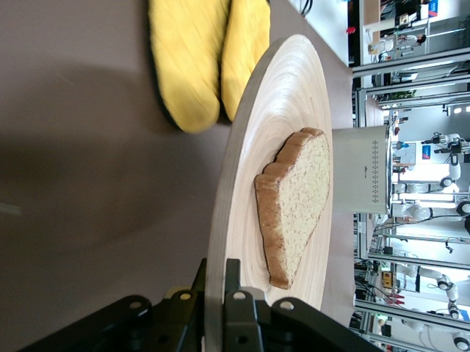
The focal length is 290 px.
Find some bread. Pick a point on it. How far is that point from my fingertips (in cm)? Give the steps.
Where the fingertips would meet: at (219, 286), depth: about 16.4 cm
Bread: at (292, 186), depth: about 23.0 cm
Ahead = object depth - fingertip depth = 23.0 - 16.4 = 6.6 cm
Right of the fingertips: about 5.5 cm
Down from the fingertips: about -5.6 cm
Total distance = sqrt(ahead^2 + right^2 + down^2) = sqrt(6.6^2 + 5.5^2 + (-5.6)^2) = 10.3 cm
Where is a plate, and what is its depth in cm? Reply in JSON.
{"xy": [284, 100], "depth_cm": 22.6}
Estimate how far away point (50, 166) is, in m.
0.19
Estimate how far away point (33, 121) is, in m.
0.18
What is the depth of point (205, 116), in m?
0.31
